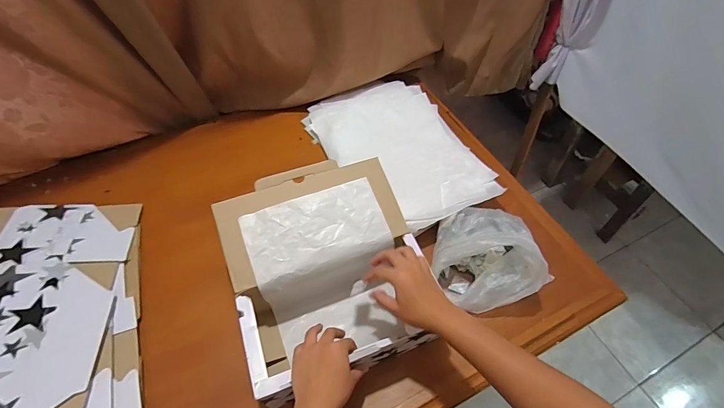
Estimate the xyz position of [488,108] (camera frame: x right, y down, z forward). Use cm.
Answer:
(66.7, -50.2, 195.4)

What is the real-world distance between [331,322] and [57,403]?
1.227 ft

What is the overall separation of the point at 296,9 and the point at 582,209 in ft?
5.152

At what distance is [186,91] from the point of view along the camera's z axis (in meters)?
0.852

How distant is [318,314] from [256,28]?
1.866ft

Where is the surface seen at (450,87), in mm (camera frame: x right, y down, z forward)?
(262, -344, 1098)

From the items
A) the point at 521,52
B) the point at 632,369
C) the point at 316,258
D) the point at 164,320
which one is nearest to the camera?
the point at 316,258

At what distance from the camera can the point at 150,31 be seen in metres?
0.709

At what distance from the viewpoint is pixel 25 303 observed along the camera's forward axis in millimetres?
597

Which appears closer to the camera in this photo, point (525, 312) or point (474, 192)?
point (525, 312)

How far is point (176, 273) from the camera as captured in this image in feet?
2.253

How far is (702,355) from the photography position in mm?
1318

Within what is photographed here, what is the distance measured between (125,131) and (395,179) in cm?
62.2

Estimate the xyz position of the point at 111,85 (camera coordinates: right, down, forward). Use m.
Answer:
(-0.498, -0.236, 0.769)

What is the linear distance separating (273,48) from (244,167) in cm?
26.3

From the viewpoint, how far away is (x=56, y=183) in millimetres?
827

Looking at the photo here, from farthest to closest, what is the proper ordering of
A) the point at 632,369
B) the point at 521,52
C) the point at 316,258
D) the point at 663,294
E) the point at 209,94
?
the point at 663,294 > the point at 632,369 > the point at 521,52 > the point at 209,94 > the point at 316,258

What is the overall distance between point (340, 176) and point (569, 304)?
0.448m

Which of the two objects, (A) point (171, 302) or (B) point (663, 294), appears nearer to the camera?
(A) point (171, 302)

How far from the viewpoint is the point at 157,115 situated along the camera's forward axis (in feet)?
2.872

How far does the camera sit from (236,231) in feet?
1.916

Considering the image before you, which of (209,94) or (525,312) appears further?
(209,94)

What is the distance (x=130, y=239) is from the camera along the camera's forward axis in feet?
2.337
